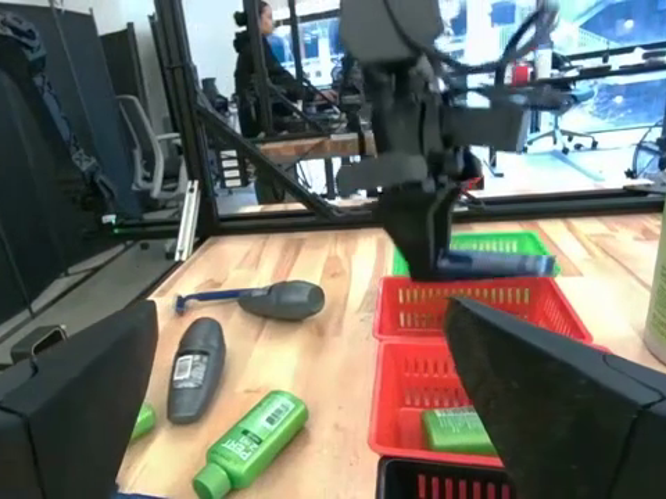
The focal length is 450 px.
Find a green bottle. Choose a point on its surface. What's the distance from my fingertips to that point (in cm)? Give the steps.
Where the fingertips would meet: at (313, 325), depth ~ 10.9 cm
Green bottle: at (242, 452), depth ~ 30.6 cm
Ahead = object depth - fingertip depth = 30.6 - 10.9 = 19.7 cm
Right of the fingertips ~ -2.9 cm
Down from the fingertips ~ 12.0 cm
Straight-line distance = sqrt(ahead**2 + right**2 + down**2) = sqrt(19.7**2 + (-2.9)**2 + 12.0**2) = 23.2 cm
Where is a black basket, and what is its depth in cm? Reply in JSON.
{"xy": [412, 478], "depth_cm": 24.3}
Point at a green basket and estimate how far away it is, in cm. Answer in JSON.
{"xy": [519, 243], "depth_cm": 50.5}
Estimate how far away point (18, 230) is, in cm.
274.0
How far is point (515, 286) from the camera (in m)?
0.42
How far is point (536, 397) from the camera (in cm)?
8.3
